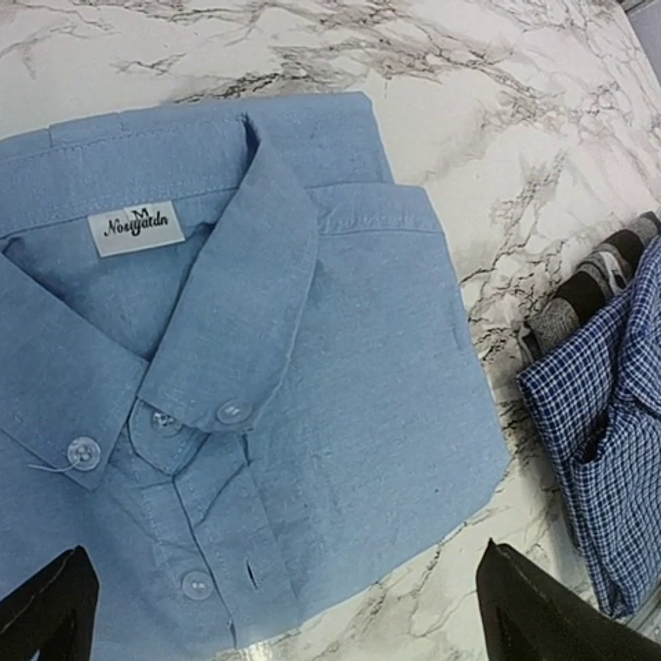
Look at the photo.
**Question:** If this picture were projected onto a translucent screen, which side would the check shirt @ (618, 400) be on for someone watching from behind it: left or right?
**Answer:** left

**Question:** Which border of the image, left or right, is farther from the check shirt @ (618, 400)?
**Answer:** left

